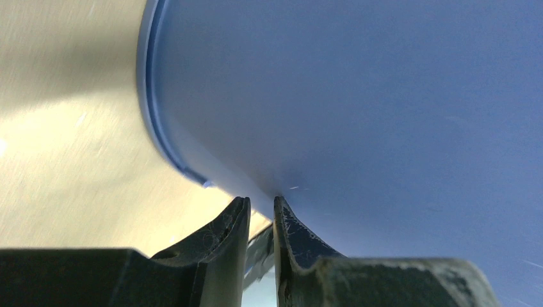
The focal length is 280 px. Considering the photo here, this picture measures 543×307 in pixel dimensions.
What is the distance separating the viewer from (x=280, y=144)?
13.0cm

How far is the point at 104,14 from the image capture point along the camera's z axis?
14.3 cm

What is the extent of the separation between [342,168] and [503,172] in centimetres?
5.4

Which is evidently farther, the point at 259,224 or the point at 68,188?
the point at 259,224

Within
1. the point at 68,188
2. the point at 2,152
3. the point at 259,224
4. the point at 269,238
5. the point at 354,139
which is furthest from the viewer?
the point at 269,238

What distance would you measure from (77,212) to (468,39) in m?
0.223

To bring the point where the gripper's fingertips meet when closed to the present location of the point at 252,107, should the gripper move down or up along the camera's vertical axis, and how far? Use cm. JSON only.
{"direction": "up", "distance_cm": 4.7}

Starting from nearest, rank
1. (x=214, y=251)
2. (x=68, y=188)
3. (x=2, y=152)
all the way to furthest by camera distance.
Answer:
(x=214, y=251), (x=2, y=152), (x=68, y=188)

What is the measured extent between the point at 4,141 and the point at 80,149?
34 millimetres

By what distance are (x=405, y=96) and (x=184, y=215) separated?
23.2cm

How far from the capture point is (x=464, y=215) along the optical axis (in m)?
0.100

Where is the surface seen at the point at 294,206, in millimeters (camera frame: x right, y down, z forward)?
(9, 25, 137)

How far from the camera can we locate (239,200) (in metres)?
0.130

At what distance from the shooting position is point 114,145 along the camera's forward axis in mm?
180

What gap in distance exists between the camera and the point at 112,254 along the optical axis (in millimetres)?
33

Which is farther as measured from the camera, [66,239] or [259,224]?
[259,224]

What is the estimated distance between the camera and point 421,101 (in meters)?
0.093

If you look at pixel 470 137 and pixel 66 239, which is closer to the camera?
pixel 470 137

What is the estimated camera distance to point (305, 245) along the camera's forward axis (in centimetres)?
8.1

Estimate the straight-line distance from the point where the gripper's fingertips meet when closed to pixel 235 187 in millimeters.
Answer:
22

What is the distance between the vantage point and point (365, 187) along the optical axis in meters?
0.117

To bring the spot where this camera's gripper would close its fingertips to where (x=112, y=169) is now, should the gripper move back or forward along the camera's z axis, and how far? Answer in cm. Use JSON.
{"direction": "forward", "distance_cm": 3.8}

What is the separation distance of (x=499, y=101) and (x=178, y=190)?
0.759ft

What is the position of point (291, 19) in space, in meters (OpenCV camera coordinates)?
(0.006, -0.054, 0.108)

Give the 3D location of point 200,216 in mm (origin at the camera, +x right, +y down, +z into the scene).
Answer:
(-80, 63, 291)

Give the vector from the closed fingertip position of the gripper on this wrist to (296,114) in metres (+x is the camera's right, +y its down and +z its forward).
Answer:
(0.016, -0.042, -0.027)

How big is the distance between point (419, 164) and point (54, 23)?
174mm
